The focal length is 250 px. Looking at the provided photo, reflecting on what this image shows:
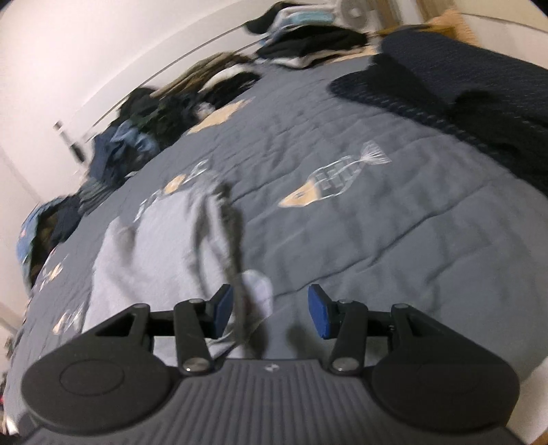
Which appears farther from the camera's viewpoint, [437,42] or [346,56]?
[346,56]

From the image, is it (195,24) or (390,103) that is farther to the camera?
(195,24)

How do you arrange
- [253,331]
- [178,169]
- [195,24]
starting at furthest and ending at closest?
[195,24]
[178,169]
[253,331]

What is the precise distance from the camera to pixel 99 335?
0.06m

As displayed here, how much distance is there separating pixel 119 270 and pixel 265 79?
90.7cm

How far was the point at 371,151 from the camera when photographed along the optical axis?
280 millimetres

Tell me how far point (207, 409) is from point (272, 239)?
230 mm

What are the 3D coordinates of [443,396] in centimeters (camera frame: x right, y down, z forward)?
(3.8, 3.7, 3.8)

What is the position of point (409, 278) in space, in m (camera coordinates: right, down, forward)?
(0.103, 0.036, 0.168)

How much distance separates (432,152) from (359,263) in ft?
0.53

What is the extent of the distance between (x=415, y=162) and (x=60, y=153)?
246.9 cm

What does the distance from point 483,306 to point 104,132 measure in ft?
3.73

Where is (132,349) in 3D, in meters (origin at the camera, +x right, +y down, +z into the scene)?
(-0.038, 0.032, 0.057)

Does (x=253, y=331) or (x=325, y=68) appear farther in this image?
(x=325, y=68)

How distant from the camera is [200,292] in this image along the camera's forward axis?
22.4 cm

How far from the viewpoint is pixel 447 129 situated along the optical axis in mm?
241

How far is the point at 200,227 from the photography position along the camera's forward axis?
289 millimetres

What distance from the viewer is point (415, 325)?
7.4cm

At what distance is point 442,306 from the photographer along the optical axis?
0.14m

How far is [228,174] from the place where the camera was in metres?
0.42

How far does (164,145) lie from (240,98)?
31.9 centimetres

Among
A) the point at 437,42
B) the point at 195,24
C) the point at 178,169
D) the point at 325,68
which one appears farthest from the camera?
the point at 195,24

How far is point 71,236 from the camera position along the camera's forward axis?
73.4cm
